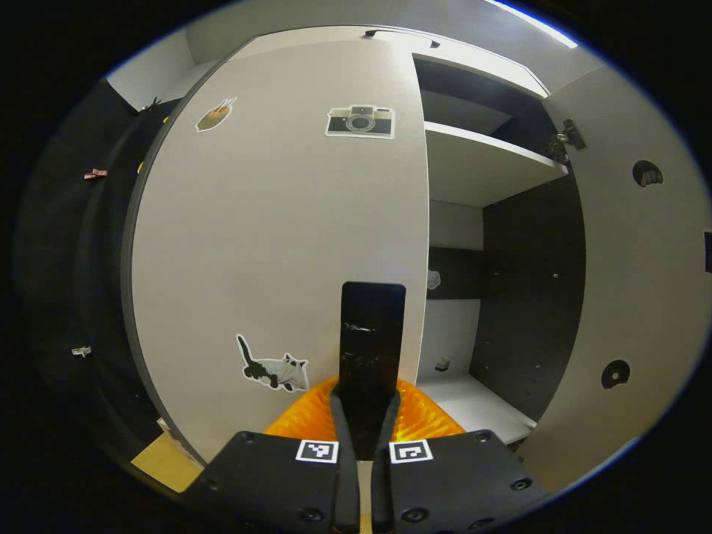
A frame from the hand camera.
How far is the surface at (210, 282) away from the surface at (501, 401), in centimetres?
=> Approx. 52.0 cm.
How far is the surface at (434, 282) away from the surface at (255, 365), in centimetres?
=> Approx. 41.8 cm.
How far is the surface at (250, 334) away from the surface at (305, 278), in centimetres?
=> Approx. 5.9 cm.
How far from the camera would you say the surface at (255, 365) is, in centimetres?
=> Approx. 14.4 cm.
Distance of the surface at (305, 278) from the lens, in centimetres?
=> Approx. 14.7 cm.
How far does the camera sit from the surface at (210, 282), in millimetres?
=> Approx. 144 mm.
